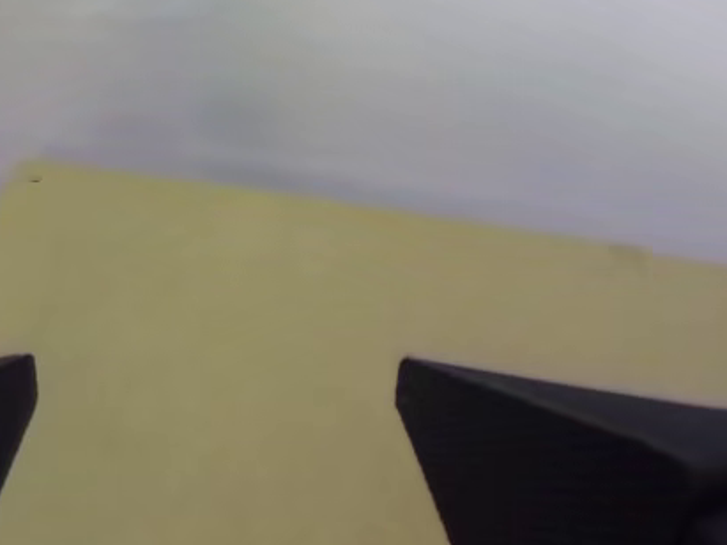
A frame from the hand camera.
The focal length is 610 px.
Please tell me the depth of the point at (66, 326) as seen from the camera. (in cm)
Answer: 40.4
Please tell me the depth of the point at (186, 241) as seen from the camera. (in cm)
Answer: 48.2
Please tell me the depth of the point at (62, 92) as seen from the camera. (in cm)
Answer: 58.7
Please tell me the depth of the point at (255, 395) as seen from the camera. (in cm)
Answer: 40.7
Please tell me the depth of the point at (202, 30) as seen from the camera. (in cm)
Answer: 54.3
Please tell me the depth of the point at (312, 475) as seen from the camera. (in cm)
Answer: 37.9
